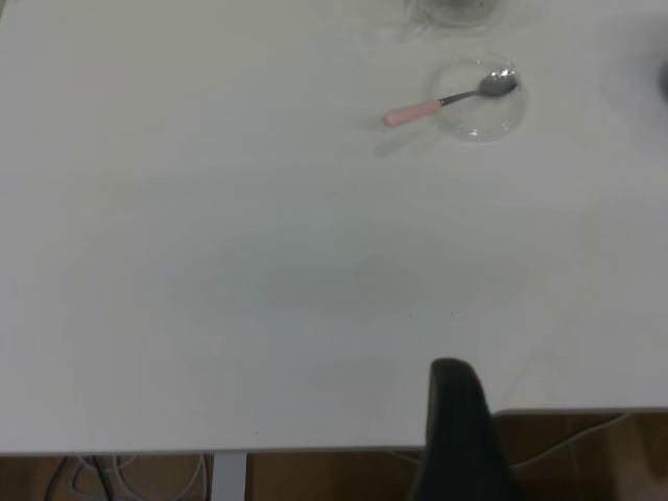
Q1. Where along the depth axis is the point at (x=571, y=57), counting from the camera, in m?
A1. 0.591

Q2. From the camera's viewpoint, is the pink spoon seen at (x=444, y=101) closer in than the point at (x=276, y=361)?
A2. no

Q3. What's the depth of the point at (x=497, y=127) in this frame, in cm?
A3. 55.7

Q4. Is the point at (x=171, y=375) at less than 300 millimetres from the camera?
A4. no

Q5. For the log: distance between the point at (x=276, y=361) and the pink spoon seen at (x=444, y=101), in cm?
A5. 27.5

